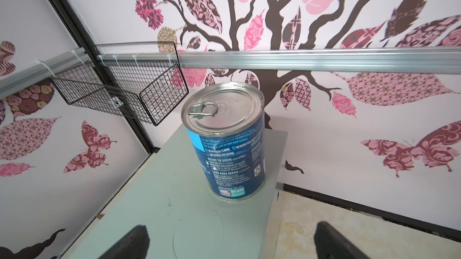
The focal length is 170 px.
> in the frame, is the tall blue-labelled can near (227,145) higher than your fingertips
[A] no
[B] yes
B
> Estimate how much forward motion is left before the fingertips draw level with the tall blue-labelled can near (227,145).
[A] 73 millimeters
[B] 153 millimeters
A
